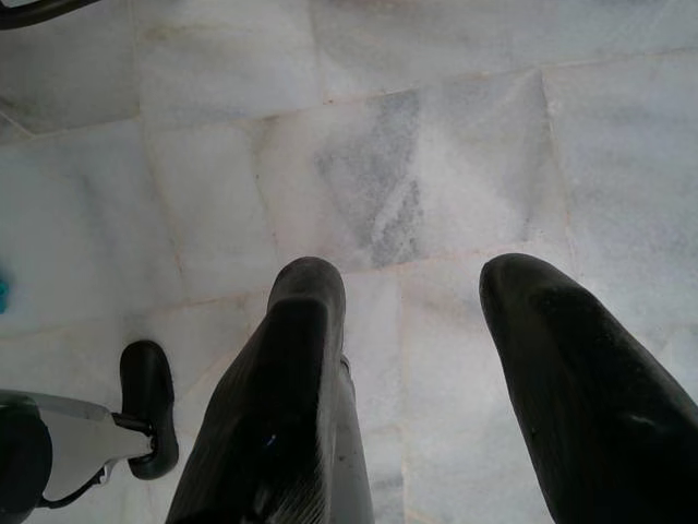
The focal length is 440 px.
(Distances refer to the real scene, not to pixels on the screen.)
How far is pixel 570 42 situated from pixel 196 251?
0.63 meters

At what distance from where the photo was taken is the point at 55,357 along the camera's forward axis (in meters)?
0.65

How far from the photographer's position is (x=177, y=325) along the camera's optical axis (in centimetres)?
64.4

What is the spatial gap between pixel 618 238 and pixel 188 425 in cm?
68.8

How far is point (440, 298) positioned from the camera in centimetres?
63.9

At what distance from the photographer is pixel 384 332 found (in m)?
0.64

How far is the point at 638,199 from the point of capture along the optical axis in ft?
2.09

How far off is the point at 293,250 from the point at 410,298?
0.18 m

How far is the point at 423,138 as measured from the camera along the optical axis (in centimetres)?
63.9

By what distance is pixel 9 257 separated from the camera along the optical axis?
0.65 m

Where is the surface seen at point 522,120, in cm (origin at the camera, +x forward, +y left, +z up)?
(63.9, -25.0, 20.0)

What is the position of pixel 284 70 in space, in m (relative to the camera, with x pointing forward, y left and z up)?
(0.641, 0.100, 0.275)

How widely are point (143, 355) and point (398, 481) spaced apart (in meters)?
0.41

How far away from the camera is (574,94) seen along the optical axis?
639 millimetres

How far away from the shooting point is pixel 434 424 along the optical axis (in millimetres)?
640

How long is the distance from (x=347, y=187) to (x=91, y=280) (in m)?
0.40

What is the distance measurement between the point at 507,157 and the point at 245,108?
390 millimetres

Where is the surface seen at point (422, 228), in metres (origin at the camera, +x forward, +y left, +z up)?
(0.639, -0.103, 0.042)
